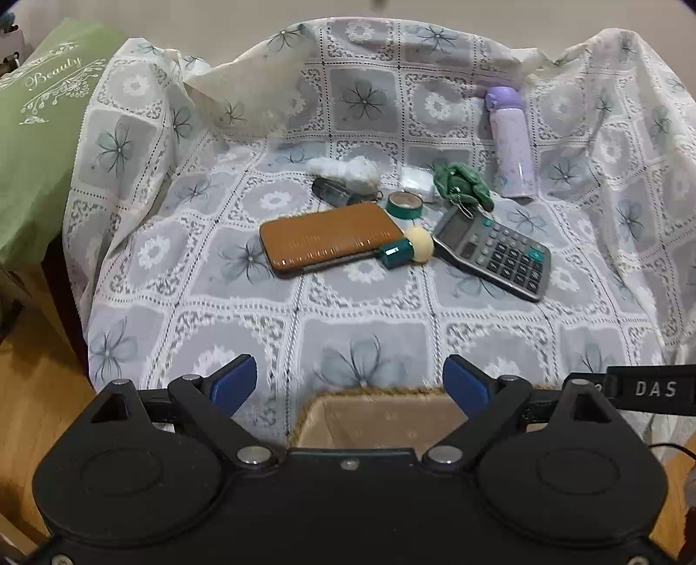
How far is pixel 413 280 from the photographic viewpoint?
1.037ft

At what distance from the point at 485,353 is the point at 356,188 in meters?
0.266

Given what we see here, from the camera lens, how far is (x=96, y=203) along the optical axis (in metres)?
0.276

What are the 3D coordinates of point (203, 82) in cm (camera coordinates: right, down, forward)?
(-23.6, -32.4, 41.2)

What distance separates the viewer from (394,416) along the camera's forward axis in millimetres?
236

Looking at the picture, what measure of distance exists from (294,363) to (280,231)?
5.88 inches

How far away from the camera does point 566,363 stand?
9.79 inches

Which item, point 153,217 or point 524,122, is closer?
point 153,217

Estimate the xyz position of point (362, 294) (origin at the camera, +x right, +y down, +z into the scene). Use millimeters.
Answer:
(12, 10, 296)

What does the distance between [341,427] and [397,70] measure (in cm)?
48.7

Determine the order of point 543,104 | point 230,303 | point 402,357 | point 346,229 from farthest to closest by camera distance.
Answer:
1. point 543,104
2. point 346,229
3. point 230,303
4. point 402,357

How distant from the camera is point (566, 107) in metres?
0.392

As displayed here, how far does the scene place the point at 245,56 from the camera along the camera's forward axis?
382 mm

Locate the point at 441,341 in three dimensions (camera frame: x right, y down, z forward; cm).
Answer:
(7.6, 4.9, 25.8)

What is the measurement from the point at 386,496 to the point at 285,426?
0.206 metres

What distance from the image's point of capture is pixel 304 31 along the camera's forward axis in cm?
37.4

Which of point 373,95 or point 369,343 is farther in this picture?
point 373,95

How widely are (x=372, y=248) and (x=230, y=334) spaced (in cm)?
16.4

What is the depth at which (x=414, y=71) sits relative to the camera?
1.387ft

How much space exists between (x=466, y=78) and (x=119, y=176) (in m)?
0.521

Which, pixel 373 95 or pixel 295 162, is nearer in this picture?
pixel 373 95

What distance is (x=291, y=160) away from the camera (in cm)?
51.1

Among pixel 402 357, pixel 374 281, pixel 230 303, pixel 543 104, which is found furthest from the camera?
pixel 543 104
